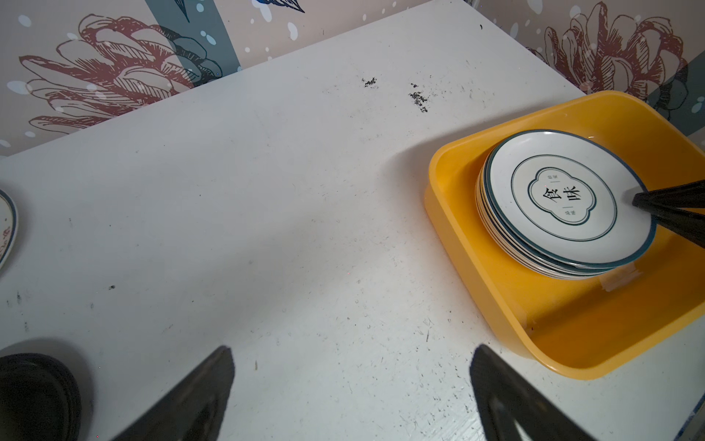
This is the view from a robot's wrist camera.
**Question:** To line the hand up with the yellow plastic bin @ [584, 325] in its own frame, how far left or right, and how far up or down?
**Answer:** 25.8 cm right; 13.5 cm down.

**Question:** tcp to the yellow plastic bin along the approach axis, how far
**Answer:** Approximately 12.8 cm.

